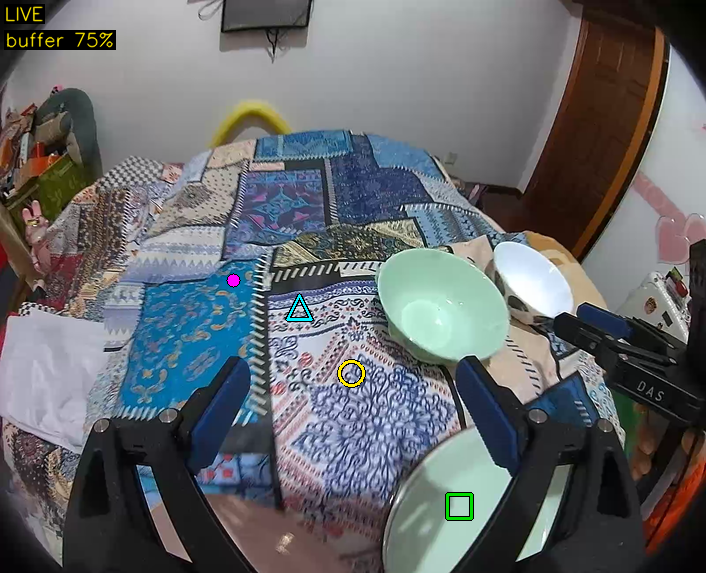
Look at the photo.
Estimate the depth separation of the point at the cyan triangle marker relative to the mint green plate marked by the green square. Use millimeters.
approx. 132 mm
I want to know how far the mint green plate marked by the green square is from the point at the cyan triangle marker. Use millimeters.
approx. 251 mm
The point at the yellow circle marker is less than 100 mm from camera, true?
no
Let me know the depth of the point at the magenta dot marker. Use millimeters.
approx. 302 mm
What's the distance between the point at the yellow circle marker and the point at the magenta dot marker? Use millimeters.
approx. 177 mm
